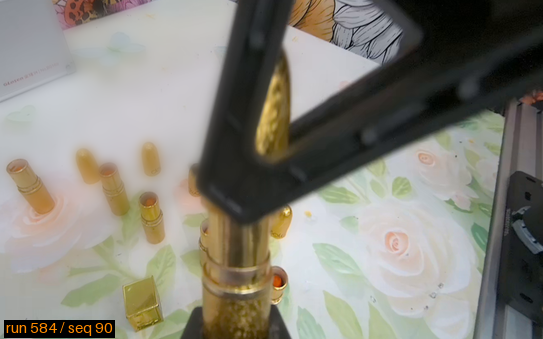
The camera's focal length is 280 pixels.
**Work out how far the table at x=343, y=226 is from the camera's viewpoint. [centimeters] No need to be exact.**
about 33 cm

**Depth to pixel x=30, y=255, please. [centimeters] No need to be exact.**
about 24 cm

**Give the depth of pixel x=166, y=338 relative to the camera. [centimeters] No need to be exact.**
about 22 cm

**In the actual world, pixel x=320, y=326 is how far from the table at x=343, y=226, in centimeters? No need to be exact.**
about 11 cm

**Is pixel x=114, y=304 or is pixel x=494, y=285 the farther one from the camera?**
pixel x=494, y=285

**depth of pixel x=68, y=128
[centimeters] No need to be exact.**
about 34 cm

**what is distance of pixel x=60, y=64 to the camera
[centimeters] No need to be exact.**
about 39 cm

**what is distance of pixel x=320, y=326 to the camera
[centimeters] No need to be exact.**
about 25 cm

